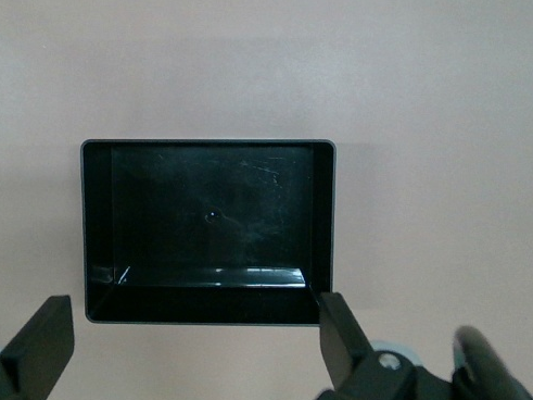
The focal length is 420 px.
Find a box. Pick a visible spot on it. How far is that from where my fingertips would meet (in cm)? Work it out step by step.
Where the fingertips would meet: at (196, 300), depth ≈ 16.4 cm
Box: at (207, 232), depth ≈ 63.3 cm
Ahead = object depth - fingertip depth = 63.3 - 16.4 = 46.9 cm
Right of the fingertips ≈ -1.4 cm
Down from the fingertips ≈ 6.7 cm
Total distance = √(ahead² + right² + down²) = √(46.9² + (-1.4)² + 6.7²) = 47.4 cm
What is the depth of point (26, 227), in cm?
64.5
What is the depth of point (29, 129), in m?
0.635
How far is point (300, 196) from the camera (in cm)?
62.3
